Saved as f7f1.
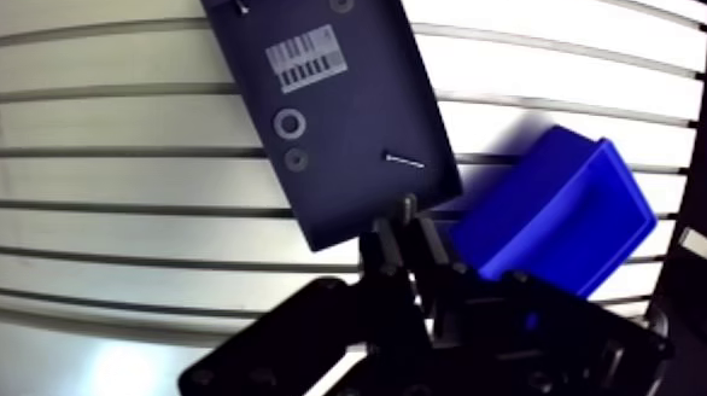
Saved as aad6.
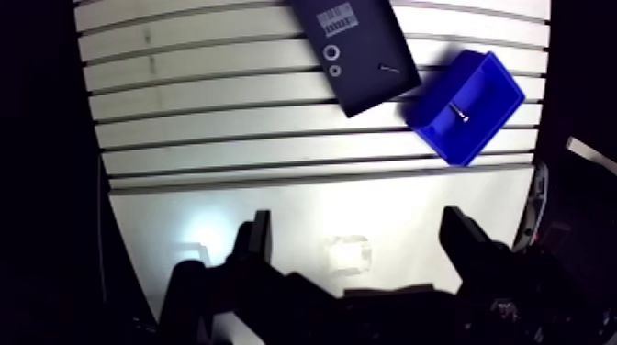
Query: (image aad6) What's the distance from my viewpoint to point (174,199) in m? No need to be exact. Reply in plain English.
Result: Point (174,199) is at a depth of 0.57 m.
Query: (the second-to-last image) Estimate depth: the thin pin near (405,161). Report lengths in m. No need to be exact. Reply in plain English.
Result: Seen from the camera, the thin pin near (405,161) lies at a depth of 0.35 m.
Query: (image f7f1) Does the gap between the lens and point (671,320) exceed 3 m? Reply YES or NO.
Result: NO.
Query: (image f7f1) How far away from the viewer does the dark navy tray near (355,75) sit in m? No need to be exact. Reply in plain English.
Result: Relative to the camera, the dark navy tray near (355,75) sits at a depth of 0.33 m.
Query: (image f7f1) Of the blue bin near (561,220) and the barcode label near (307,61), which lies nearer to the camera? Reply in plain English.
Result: Between the blue bin near (561,220) and the barcode label near (307,61), the lens is nearest to the barcode label.
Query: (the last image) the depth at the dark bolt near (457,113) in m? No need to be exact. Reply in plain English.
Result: From the lens, the dark bolt near (457,113) is about 0.52 m away.
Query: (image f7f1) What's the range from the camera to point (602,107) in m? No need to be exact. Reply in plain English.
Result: The camera sees point (602,107) at a depth of 0.37 m.
